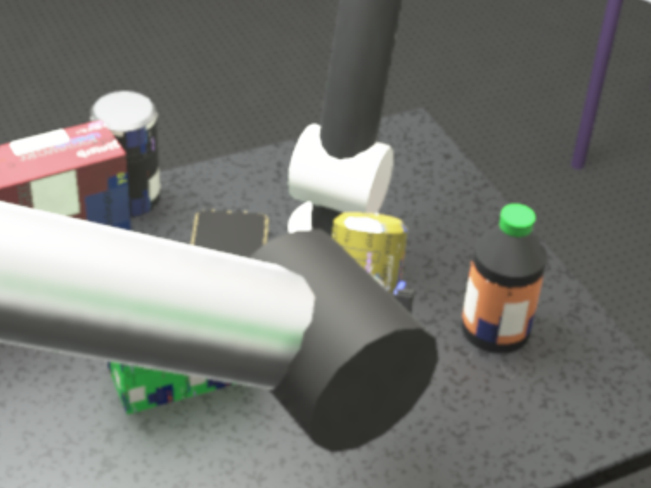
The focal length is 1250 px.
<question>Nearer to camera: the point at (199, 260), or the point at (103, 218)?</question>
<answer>The point at (199, 260)</answer>
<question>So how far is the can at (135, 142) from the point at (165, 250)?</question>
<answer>20.3 inches</answer>
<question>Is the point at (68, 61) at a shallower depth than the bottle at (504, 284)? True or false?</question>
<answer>False</answer>
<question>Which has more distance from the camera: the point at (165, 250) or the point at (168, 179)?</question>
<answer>The point at (168, 179)</answer>
